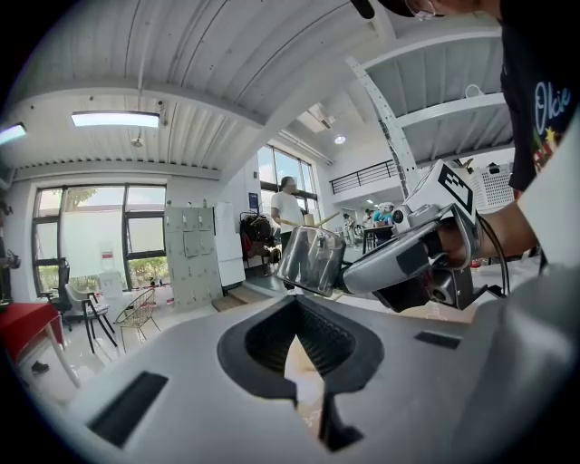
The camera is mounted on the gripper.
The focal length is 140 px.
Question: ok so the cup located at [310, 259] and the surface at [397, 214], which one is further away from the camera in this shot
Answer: The surface at [397, 214]

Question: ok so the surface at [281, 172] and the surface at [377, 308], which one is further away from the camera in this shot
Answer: The surface at [281, 172]

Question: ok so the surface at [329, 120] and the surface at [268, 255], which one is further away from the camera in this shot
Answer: The surface at [329, 120]

